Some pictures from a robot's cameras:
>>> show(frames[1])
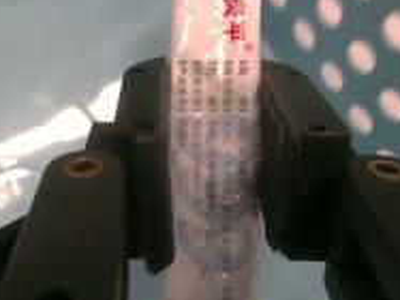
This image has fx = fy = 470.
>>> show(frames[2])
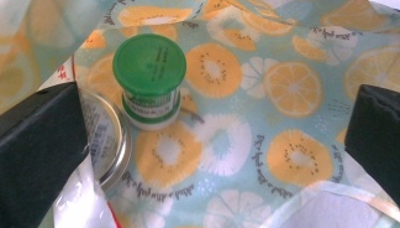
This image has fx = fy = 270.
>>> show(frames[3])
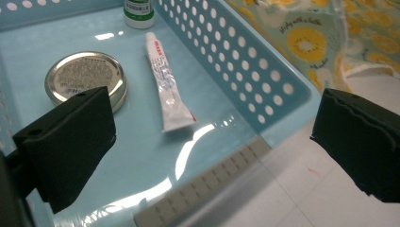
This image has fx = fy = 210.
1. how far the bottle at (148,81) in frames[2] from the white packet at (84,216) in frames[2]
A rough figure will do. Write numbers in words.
Seven centimetres
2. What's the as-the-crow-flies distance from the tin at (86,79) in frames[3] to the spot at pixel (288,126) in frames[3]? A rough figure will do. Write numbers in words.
Eighteen centimetres
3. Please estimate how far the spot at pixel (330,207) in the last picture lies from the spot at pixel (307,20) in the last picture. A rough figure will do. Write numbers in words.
Nineteen centimetres
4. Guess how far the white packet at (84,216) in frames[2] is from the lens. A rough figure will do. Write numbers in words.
Ten centimetres
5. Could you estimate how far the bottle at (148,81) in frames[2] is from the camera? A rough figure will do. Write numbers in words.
Fifteen centimetres
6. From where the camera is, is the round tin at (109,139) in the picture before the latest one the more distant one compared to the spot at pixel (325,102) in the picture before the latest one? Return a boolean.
False
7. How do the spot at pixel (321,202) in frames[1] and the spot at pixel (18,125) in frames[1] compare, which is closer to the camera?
The spot at pixel (321,202) in frames[1]
